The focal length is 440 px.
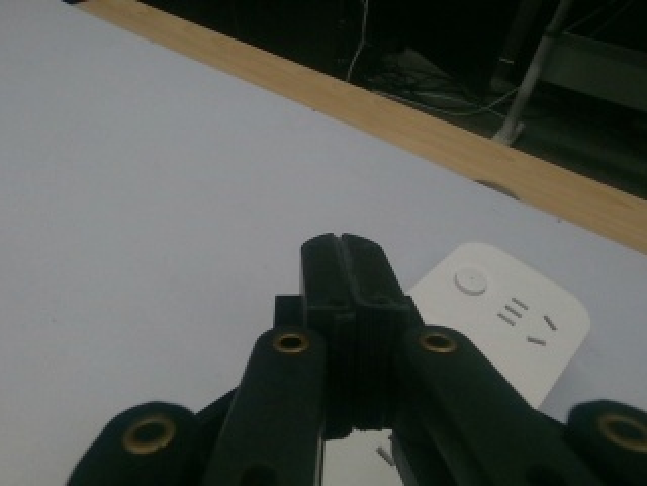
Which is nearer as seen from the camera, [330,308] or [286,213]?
[330,308]

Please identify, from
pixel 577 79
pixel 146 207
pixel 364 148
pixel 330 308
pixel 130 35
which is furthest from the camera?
pixel 577 79

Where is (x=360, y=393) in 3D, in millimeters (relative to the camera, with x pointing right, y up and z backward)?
(6, -27, -78)

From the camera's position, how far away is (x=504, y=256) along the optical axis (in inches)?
8.88

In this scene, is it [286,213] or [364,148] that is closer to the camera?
[286,213]

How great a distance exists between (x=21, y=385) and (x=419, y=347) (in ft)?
0.613

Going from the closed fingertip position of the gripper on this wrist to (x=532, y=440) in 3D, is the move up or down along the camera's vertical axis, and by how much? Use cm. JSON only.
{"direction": "down", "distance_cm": 1.6}

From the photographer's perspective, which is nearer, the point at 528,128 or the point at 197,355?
the point at 197,355

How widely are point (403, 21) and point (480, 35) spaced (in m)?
0.316

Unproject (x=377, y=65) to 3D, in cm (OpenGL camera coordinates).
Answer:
(22.0, 73.6, -184.5)

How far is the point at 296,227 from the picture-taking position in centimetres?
26.6

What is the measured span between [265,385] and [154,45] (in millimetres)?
442

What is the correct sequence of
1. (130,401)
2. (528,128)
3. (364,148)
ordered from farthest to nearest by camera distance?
(528,128), (364,148), (130,401)

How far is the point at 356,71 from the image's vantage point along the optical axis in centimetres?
179.5

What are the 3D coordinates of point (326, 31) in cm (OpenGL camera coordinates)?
(0.9, 71.9, -149.6)

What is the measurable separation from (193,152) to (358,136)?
12.6cm

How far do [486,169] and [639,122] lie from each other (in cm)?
172.2

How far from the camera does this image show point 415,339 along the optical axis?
0.073 m

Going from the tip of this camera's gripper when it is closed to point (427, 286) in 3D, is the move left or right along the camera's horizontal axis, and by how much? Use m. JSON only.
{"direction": "right", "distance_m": 0.047}

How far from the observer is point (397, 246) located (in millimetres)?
265

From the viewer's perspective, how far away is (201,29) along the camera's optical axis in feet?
1.633

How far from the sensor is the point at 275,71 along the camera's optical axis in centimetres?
44.2

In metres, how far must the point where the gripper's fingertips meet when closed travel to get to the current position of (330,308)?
0.036

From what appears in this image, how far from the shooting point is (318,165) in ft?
1.025

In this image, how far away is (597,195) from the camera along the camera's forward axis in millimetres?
356

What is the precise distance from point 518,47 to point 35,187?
1.846 metres

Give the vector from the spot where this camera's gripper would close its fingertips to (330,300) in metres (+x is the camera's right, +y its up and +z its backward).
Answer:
(0.001, -0.004, 0.034)
